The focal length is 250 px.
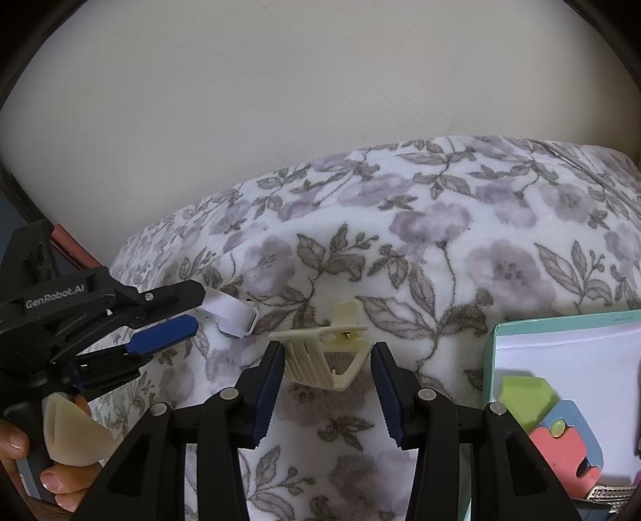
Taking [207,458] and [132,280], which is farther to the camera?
[132,280]

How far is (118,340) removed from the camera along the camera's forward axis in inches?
12.22

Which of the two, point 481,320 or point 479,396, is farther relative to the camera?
point 481,320

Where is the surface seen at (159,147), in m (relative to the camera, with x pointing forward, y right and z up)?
(0.356, -0.331, 0.271)

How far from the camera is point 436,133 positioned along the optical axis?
252mm

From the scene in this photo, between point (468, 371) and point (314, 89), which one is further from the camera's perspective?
point (314, 89)

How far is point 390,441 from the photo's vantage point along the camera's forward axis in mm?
120

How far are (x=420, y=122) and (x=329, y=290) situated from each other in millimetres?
246

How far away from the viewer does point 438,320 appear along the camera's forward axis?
14.8 cm

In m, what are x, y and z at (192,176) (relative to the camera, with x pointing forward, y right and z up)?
(0.403, -0.262, 0.209)

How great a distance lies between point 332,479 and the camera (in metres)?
0.118

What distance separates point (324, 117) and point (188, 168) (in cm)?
28.8

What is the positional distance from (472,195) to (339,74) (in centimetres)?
21.4

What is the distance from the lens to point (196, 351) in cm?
21.8

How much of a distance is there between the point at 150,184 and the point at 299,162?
390 millimetres

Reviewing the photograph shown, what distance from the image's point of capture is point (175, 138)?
337 mm

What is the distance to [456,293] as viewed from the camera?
0.151m

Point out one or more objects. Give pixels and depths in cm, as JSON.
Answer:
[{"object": "flowered blanket", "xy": [440, 249], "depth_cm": 17.3}, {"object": "plain pale wall", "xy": [280, 100], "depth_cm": 26.5}, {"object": "teal-rimmed box", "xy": [490, 360], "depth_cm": 9.9}]
